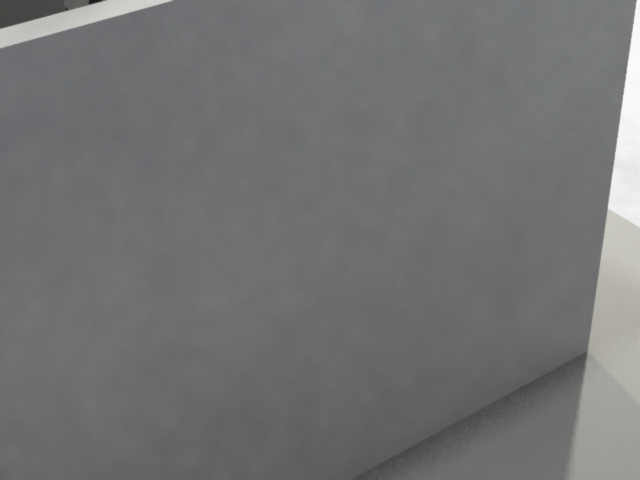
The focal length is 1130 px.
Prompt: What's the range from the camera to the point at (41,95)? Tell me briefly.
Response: About 29.7 centimetres.

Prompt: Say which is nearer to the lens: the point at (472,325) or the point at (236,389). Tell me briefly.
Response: The nearer one is the point at (236,389).

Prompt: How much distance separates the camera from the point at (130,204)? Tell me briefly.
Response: 33.0 centimetres from the camera.

